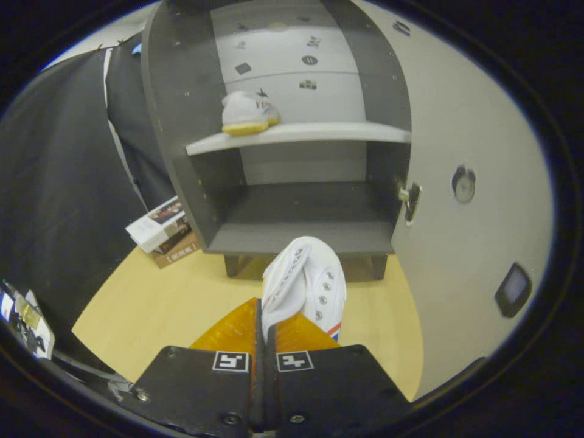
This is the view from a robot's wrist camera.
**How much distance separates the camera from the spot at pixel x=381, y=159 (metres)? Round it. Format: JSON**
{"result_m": 0.36}

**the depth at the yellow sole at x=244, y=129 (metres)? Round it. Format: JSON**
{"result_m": 0.23}

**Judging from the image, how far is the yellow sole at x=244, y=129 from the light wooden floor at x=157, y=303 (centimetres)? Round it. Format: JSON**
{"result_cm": 41}

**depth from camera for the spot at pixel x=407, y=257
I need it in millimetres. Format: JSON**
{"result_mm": 228}

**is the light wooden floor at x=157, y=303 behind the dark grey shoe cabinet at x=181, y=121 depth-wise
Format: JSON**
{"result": true}

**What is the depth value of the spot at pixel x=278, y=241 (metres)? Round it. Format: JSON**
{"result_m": 0.30}

